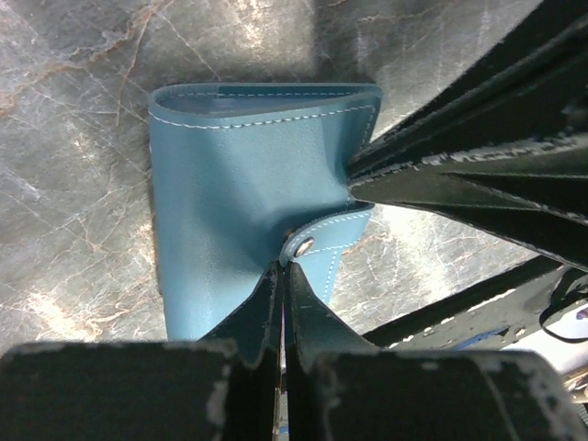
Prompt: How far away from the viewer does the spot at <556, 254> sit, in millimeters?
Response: 113 millimeters

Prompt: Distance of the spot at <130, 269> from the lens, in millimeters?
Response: 152 millimeters

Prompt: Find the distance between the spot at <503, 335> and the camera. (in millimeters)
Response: 358 millimeters

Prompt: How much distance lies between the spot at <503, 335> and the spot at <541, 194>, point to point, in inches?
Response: 12.2 inches

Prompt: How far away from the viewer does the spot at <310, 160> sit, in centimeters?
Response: 12.7 centimeters

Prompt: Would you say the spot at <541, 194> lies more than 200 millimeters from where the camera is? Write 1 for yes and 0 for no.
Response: 0

